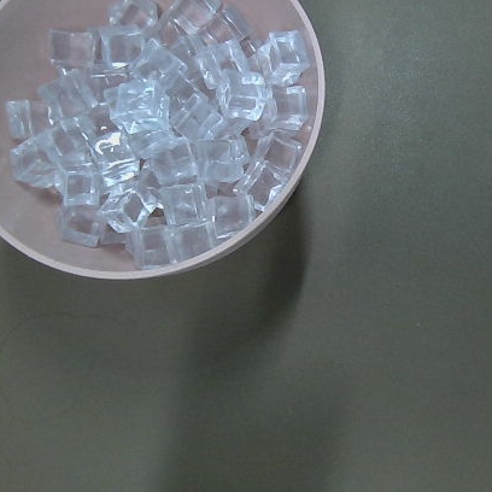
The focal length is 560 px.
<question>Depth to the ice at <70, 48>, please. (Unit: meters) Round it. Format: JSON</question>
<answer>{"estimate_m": 0.34}</answer>
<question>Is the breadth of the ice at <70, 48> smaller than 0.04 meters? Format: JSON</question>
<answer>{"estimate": true}</answer>
